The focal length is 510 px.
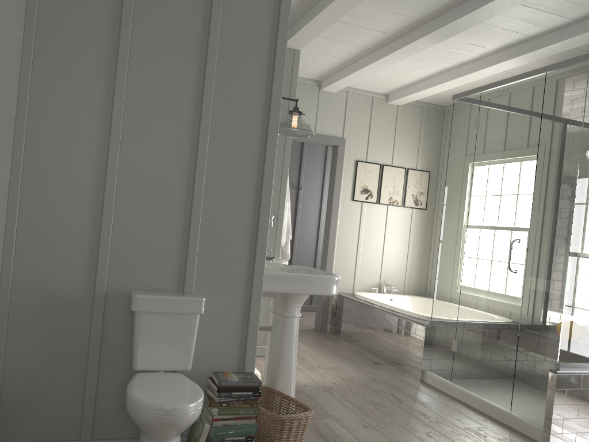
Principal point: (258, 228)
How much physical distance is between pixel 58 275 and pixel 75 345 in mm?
325

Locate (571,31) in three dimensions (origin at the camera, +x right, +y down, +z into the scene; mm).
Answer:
(2229, -1407, 3623)

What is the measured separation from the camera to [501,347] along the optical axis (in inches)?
136

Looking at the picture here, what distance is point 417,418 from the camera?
3.29 meters

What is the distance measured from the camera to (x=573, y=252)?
9.98 ft

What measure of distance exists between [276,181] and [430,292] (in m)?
2.79

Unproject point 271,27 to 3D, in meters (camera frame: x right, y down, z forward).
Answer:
(0.06, -0.99, 2.50)

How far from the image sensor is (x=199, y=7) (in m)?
2.38

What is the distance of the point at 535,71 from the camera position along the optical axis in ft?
11.2

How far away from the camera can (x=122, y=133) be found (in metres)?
2.30

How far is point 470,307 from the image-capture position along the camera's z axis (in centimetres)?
377

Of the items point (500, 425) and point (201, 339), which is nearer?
point (201, 339)

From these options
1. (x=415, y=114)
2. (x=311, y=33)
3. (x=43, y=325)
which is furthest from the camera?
(x=415, y=114)

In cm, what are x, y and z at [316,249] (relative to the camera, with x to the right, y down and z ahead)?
(81, 29, 711)

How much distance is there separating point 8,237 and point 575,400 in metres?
3.24

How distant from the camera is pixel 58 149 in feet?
7.28

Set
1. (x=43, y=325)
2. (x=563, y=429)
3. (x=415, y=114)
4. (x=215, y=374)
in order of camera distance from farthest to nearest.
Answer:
(x=415, y=114), (x=563, y=429), (x=215, y=374), (x=43, y=325)

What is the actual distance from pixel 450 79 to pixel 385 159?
50.2 inches

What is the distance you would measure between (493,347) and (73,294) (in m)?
2.81

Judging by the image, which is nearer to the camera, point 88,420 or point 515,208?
point 88,420

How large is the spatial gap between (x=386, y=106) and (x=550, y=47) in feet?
7.16

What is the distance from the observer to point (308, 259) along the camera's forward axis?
7076 millimetres

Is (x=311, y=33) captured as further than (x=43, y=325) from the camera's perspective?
Yes
